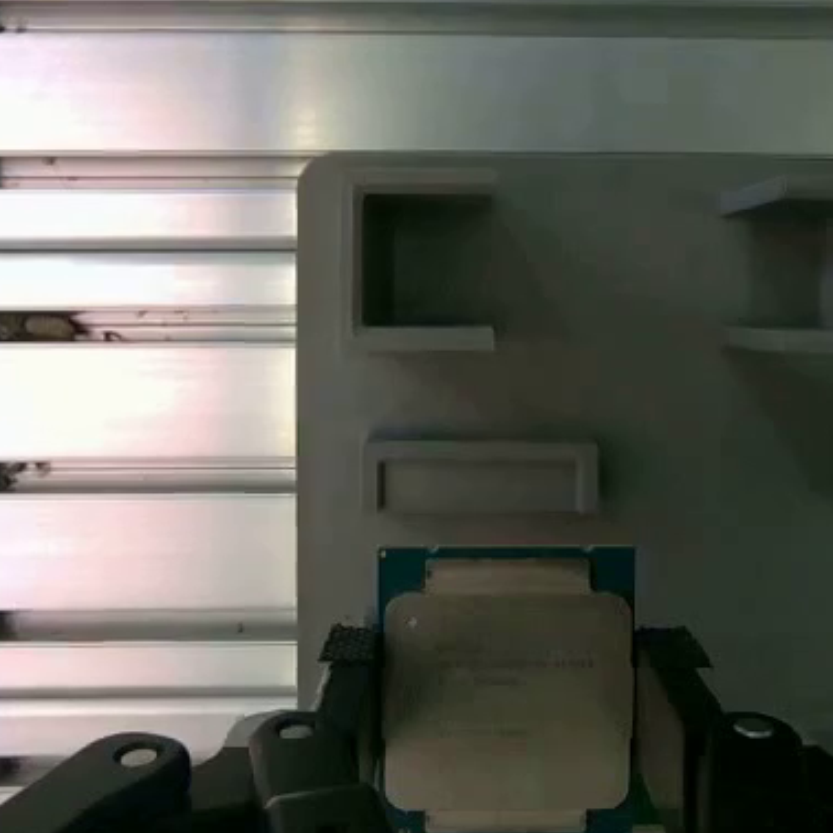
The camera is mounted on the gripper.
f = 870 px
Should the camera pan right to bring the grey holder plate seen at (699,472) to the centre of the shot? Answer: Yes
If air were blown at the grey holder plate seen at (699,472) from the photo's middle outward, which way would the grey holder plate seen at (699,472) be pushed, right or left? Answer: Right
